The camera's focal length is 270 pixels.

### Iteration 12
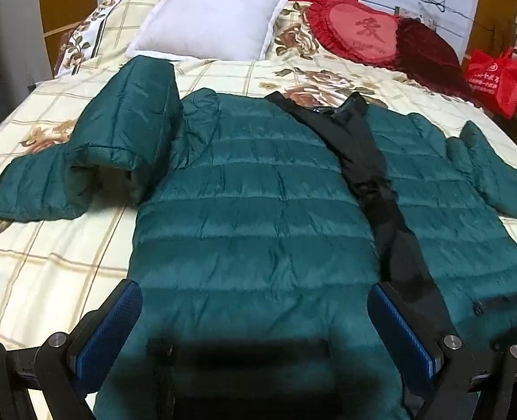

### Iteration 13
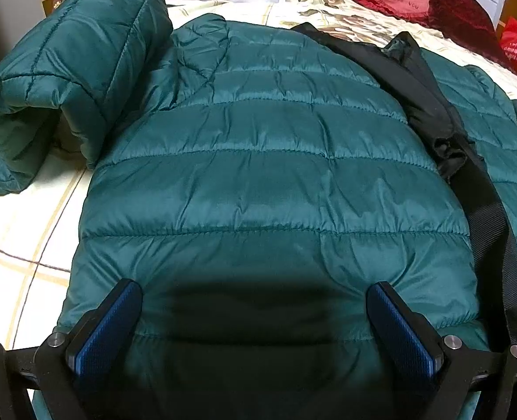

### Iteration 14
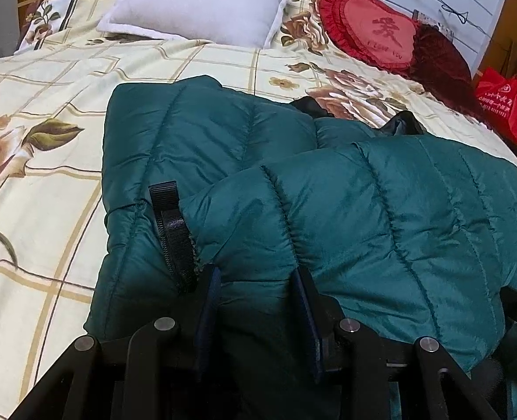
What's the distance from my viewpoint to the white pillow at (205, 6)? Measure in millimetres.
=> 451 millimeters.
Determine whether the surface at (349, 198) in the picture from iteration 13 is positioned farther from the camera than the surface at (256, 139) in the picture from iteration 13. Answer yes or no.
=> No.
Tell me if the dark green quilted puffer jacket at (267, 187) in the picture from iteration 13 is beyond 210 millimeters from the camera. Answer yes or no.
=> No.
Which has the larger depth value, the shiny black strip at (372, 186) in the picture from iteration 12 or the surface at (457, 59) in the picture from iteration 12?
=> The surface at (457, 59) in the picture from iteration 12.
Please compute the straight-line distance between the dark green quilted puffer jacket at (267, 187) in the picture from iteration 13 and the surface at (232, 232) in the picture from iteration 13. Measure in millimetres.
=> 28 millimeters.
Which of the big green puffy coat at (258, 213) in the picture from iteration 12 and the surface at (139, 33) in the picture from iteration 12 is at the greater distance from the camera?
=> The surface at (139, 33) in the picture from iteration 12.
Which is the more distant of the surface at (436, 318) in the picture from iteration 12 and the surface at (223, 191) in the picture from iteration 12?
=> The surface at (223, 191) in the picture from iteration 12.
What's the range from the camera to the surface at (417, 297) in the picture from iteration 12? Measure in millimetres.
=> 184 millimeters.
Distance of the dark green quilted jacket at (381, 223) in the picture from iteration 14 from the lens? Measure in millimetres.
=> 119 millimeters.
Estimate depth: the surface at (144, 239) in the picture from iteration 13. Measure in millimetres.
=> 107 millimeters.
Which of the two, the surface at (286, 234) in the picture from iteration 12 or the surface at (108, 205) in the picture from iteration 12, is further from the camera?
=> The surface at (108, 205) in the picture from iteration 12.
